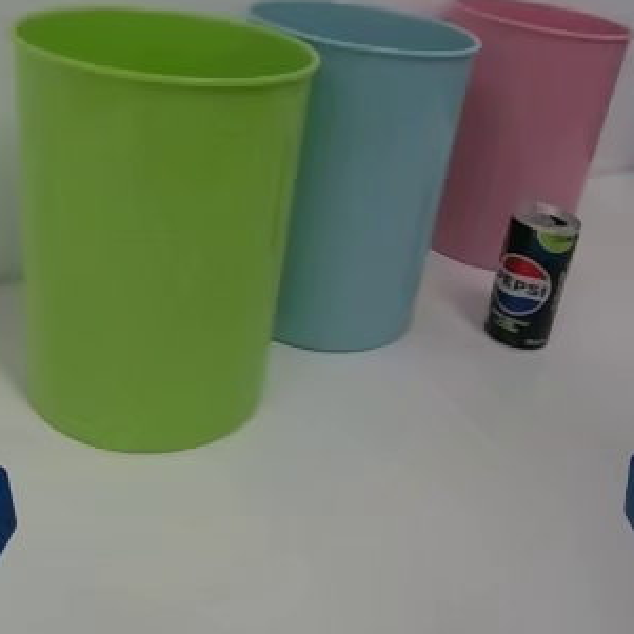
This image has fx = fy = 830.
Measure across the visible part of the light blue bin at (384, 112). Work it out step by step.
Physical size ≈ 25.9 cm
Edge pixels: (366, 7), (366, 348)
Apparent size = 348 − 7 = 341 px
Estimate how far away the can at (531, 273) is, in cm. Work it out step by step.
Physical size ≈ 10.9 cm
Edge pixels: (510, 346), (551, 206)
Apparent size = √((551 − 510)² + (346 − 206)²) = 146 px
Depth = focal length × physical size ÷ apparent size = 830 × 10.9 ÷ 146 = 62.0 cm
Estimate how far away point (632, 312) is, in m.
0.684
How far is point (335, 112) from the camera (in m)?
0.496
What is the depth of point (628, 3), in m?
0.902
